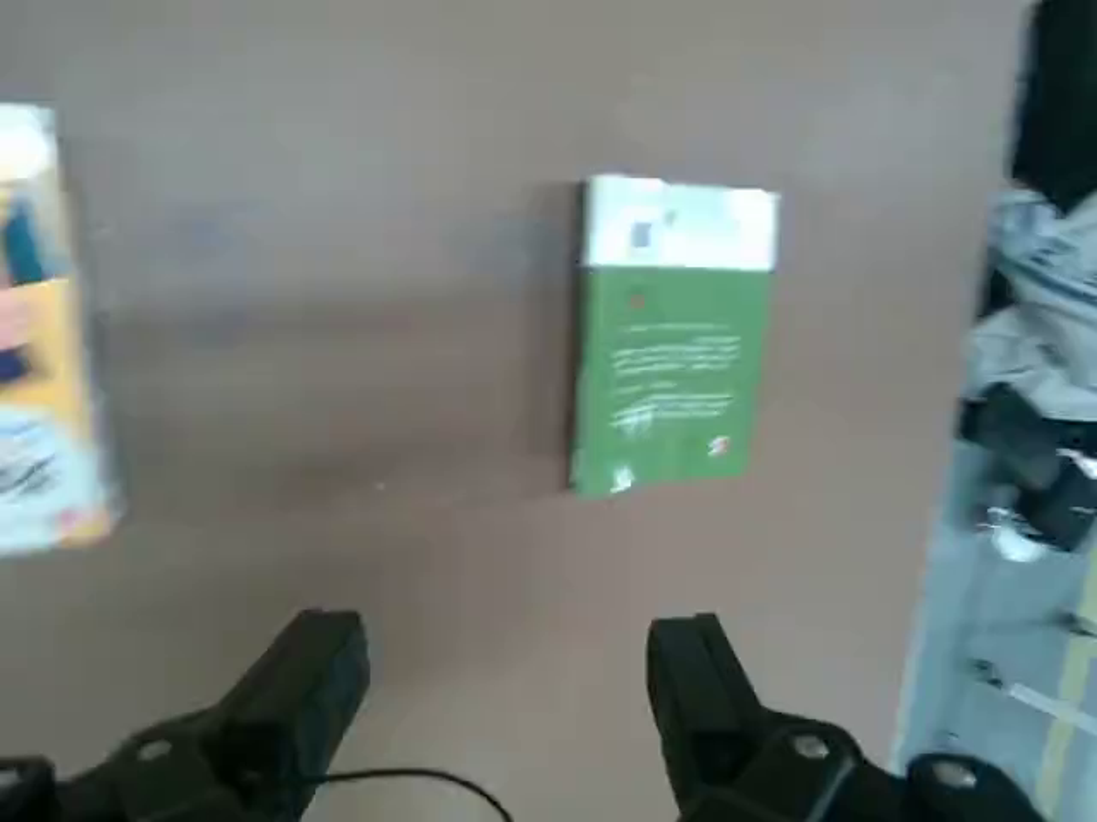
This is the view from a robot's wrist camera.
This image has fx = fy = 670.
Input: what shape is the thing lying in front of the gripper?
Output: it's rectangular.
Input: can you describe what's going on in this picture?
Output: a dark gripper with two jaws is above a brownish surface with a couple of flat, packet- or book-like items on it. one is green and white, and the other is a colorful yellowish one cut off at the left edge. off to the right there's a jumble of grey and black stuff beside a light bluish floor with a yellow stripe.
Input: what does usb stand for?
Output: universal serial bus
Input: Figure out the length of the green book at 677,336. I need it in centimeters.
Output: roughly 24.0 centimetres
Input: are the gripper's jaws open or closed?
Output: they're open, with a wide gap between them.
